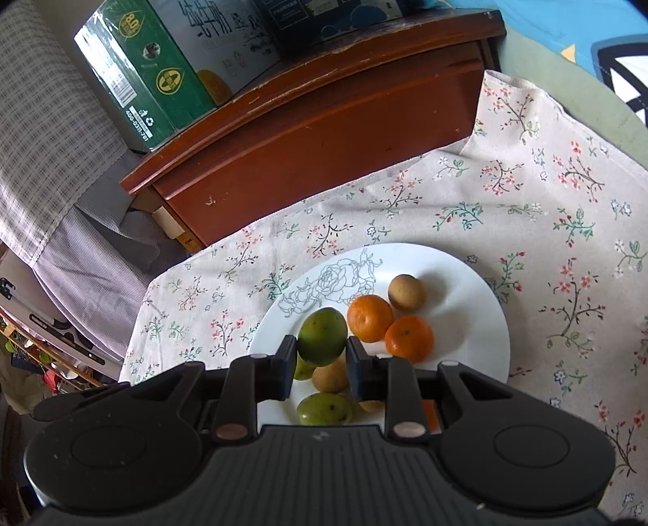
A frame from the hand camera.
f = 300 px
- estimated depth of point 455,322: 20 centimetres.
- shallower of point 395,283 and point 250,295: Point 395,283.
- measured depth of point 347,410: 18 centimetres.
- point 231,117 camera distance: 27 centimetres.
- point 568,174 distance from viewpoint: 18 centimetres.
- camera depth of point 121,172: 53 centimetres.
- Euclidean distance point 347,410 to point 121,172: 65 centimetres.
